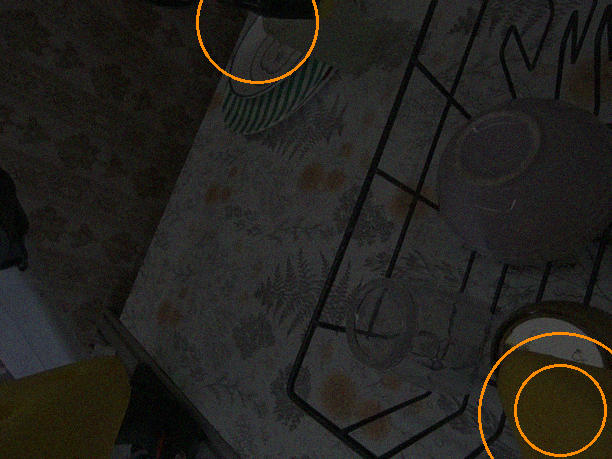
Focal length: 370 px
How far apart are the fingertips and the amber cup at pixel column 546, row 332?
13.2cm

